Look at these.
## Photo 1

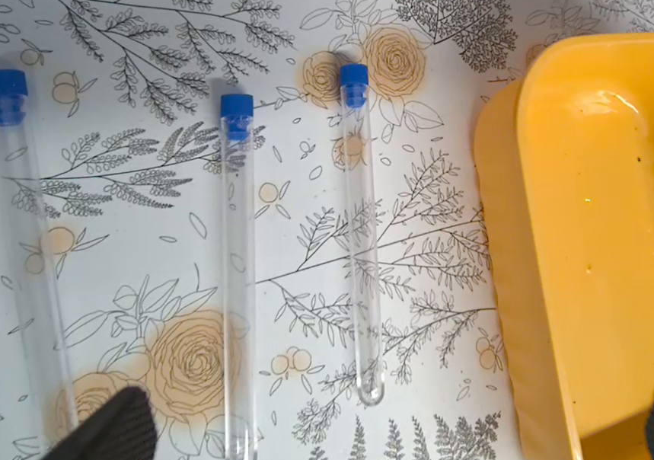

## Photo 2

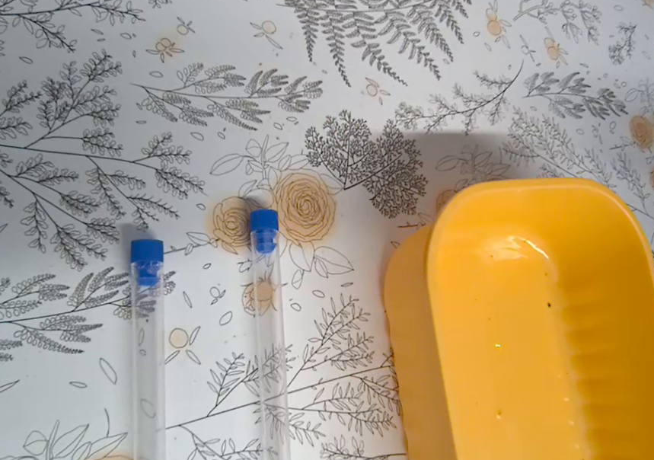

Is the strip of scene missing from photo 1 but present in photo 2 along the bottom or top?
Top
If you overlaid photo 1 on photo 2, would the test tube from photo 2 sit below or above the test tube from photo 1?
Below
